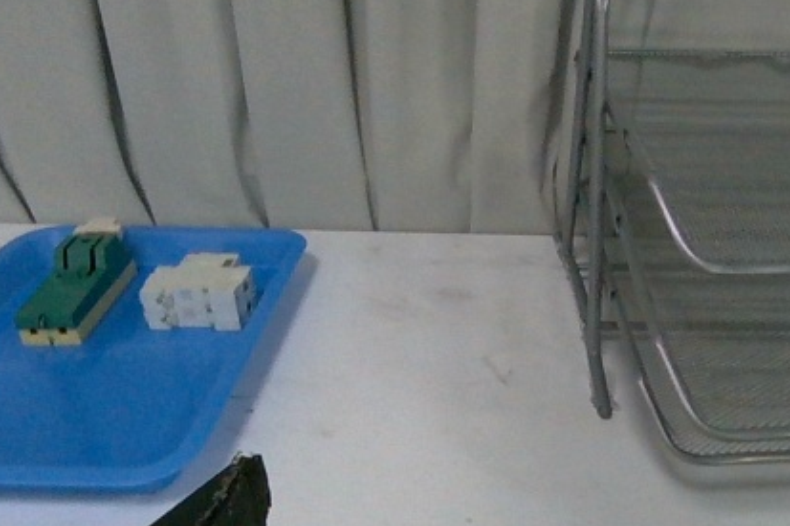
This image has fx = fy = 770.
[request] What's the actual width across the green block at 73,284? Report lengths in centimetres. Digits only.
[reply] 5.6
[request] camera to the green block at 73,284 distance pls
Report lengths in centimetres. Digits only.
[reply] 58.2
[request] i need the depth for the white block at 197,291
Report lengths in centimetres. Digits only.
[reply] 56.5
